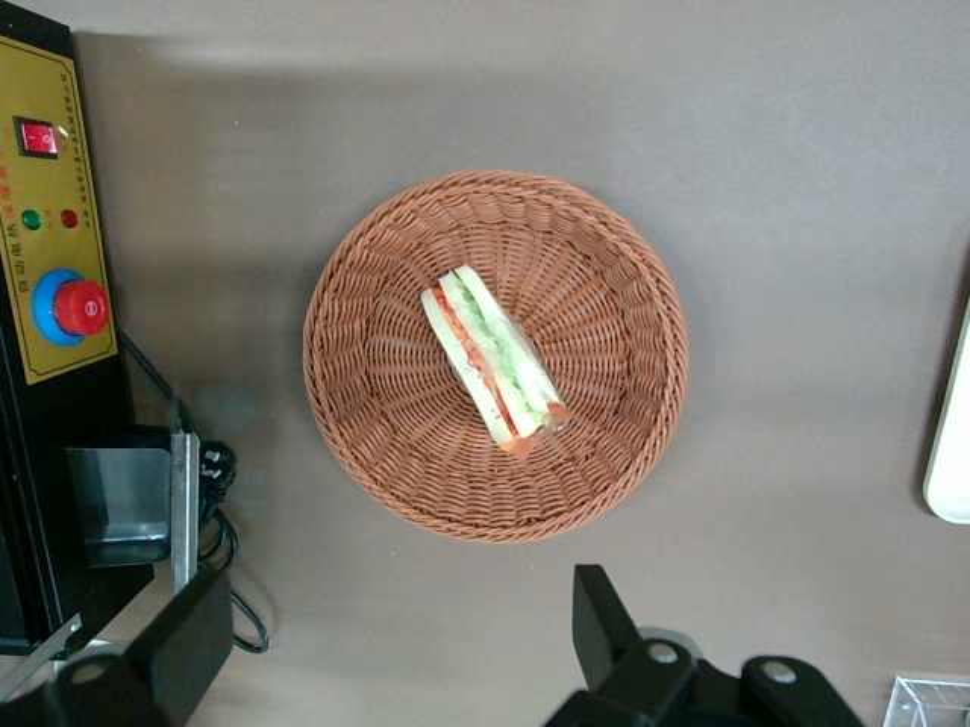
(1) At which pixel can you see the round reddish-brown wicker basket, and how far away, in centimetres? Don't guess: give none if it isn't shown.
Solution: <362, 439>, 49.2 centimeters
